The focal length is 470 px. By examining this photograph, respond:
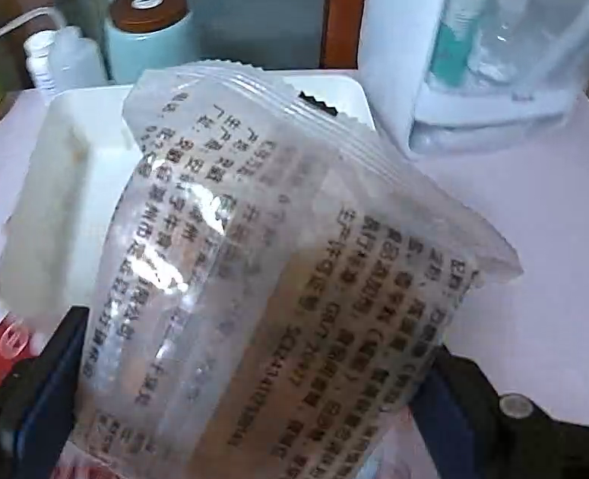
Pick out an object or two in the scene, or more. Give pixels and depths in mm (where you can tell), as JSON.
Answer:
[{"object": "table", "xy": [585, 273], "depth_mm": 444}, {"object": "white bin", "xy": [61, 189], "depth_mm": 429}, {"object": "clear snack packet", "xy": [266, 296]}]

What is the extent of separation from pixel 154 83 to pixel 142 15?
39.6cm

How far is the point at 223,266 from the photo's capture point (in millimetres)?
83

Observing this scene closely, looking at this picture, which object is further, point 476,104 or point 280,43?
point 280,43

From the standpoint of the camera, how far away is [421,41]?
37.0cm

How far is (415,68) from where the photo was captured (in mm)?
396

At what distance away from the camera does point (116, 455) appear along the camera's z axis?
0.288ft

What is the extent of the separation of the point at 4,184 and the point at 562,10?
2.105 ft

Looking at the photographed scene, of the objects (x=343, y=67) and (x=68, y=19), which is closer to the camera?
(x=68, y=19)

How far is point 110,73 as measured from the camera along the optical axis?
1.583 feet

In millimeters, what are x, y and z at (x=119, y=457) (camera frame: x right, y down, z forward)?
(-36, 48, 88)

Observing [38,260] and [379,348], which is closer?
[379,348]

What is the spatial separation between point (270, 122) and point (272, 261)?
0.097 ft

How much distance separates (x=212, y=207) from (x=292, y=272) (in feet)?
0.061

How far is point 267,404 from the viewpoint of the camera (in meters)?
0.087

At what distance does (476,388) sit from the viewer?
3.29 inches

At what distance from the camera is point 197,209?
8.2 cm

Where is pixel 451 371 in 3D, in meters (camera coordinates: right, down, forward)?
(0.032, 0.027, 0.089)
